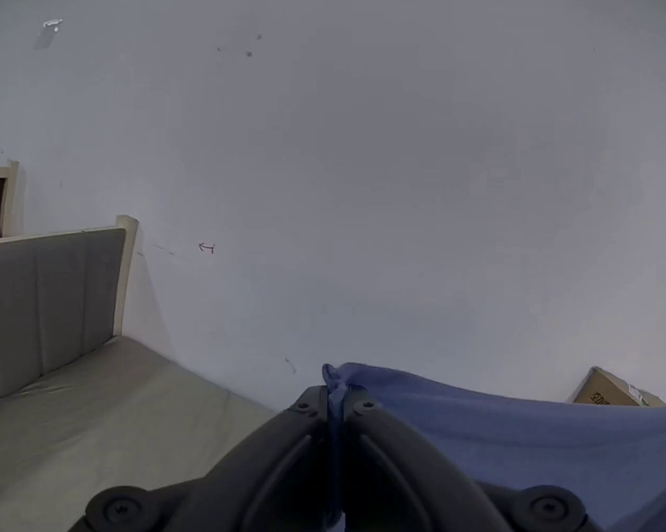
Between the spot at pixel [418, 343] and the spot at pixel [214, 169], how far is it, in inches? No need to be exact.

About 28 in

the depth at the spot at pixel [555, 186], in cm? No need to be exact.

About 64 cm

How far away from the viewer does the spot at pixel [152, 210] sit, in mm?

About 763 mm

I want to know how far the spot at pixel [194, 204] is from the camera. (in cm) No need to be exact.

About 75 cm

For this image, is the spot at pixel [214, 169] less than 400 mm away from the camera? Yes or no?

No

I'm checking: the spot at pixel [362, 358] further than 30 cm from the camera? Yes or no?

Yes

